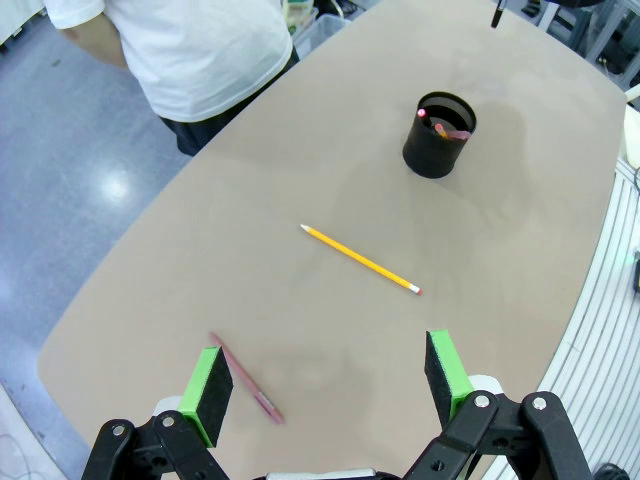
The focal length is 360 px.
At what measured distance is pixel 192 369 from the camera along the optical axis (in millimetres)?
432

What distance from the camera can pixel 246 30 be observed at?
0.589 m

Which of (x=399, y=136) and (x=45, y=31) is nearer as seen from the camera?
(x=399, y=136)

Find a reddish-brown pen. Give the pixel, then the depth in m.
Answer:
[248,384], 0.423 m

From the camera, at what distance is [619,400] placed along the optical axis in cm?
50.7

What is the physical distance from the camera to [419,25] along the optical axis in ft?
2.092

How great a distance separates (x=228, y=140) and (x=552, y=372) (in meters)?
0.690

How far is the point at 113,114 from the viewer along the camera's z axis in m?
1.769

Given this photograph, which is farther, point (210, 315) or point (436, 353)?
point (210, 315)

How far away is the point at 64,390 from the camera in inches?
16.33

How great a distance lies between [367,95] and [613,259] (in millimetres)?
623

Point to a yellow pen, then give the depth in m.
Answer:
(360, 260), 0.474 m

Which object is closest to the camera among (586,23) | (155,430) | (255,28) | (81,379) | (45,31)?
(155,430)

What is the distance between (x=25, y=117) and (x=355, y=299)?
273.1cm

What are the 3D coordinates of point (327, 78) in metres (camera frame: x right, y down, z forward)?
(0.009, -0.292, 0.583)

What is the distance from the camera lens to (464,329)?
446mm

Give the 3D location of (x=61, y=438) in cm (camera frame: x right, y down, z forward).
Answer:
(-121.6, 89.3, 120.6)

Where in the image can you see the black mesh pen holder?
(439, 135)

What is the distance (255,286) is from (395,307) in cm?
18.4

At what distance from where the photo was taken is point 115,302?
1.511 feet
